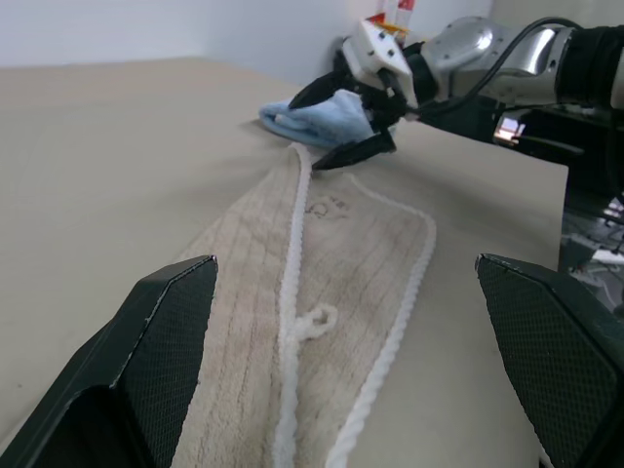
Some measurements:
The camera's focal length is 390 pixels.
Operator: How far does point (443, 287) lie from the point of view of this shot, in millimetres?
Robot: 271 millimeters.
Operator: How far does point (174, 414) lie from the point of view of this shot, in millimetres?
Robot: 73 millimeters.
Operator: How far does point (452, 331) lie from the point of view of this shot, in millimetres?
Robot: 235 millimeters.
